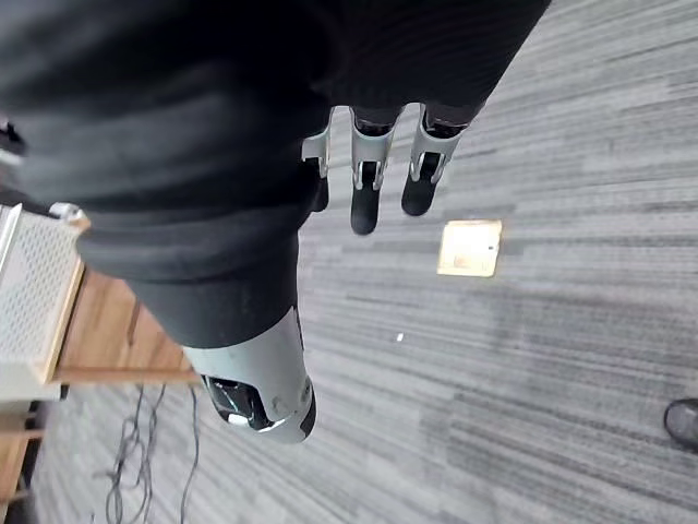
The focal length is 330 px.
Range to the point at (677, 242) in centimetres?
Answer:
46.0 cm
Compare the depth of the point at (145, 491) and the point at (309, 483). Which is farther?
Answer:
The point at (145, 491)
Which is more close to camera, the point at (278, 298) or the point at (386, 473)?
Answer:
The point at (278, 298)
